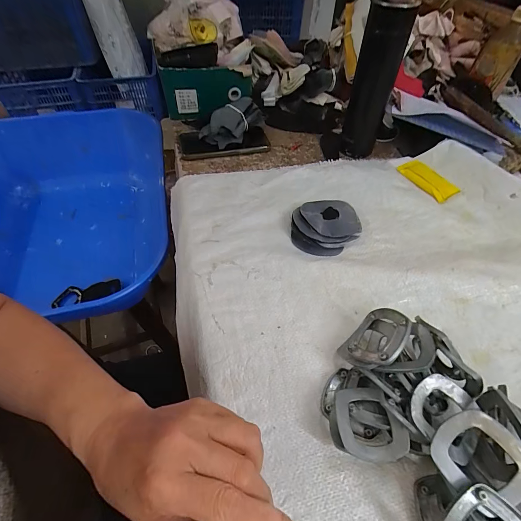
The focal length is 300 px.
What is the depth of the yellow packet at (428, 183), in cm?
52.5
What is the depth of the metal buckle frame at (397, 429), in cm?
26.6
